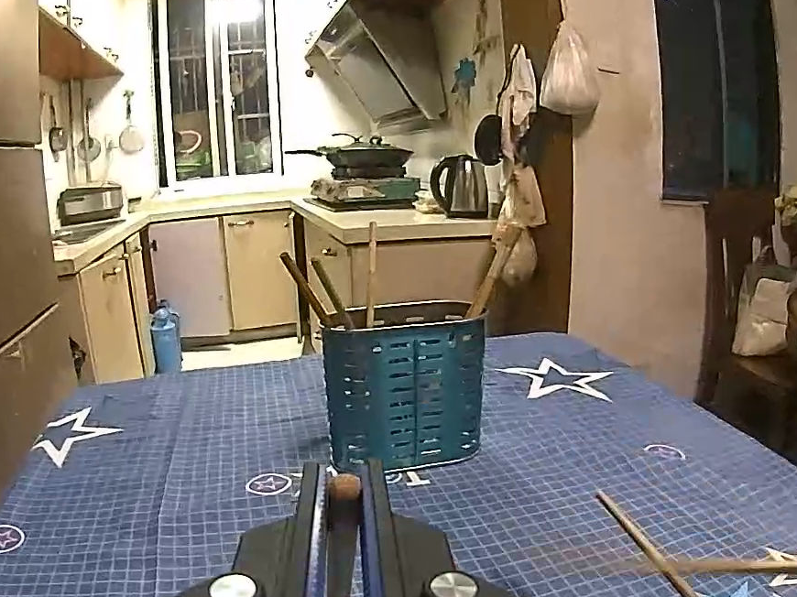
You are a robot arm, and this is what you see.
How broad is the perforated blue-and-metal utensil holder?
approx. 143 mm

